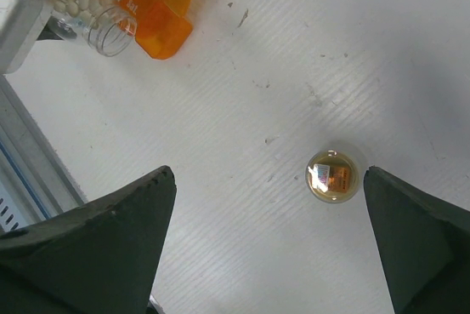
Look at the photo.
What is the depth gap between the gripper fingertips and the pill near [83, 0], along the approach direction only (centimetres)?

Approx. 13.4 cm.

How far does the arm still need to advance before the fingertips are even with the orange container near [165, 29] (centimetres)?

Approx. 14.7 cm.

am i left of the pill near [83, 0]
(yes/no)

No.

